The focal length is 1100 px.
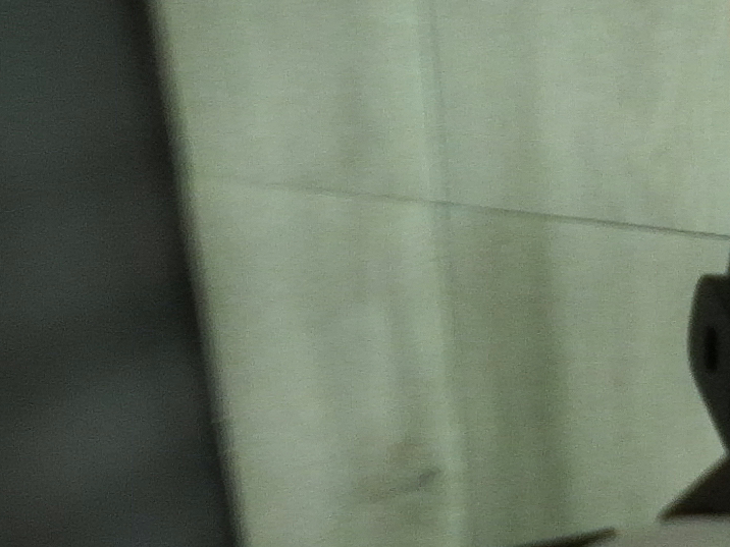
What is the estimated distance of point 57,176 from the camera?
58.9cm

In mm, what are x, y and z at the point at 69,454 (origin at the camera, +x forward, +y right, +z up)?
(590, -157, -97)

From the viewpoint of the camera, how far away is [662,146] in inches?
15.57

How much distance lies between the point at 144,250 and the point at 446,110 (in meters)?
0.246

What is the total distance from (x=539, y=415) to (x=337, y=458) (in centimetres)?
12.8

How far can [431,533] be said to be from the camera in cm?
53.1

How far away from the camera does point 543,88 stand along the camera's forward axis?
0.417 m

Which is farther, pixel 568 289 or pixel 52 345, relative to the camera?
pixel 52 345

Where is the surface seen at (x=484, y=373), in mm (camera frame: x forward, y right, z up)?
(479, 52, -44)

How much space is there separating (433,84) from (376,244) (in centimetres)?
8.3

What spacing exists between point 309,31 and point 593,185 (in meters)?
0.146

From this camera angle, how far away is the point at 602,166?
1.354ft

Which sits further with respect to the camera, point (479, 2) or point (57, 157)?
point (57, 157)

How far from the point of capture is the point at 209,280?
0.573m

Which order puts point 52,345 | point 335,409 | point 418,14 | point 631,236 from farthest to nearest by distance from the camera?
point 52,345, point 335,409, point 418,14, point 631,236

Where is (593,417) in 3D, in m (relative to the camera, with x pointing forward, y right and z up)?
(0.451, 0.094, -0.059)

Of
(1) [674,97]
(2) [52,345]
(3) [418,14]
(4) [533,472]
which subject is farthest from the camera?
(2) [52,345]

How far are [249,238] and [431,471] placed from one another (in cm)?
14.4

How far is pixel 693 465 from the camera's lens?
429 mm

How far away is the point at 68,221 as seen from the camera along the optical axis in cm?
59.3

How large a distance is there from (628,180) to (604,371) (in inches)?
3.18

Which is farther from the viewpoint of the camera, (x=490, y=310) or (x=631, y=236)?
(x=490, y=310)

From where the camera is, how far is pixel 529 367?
1.518ft
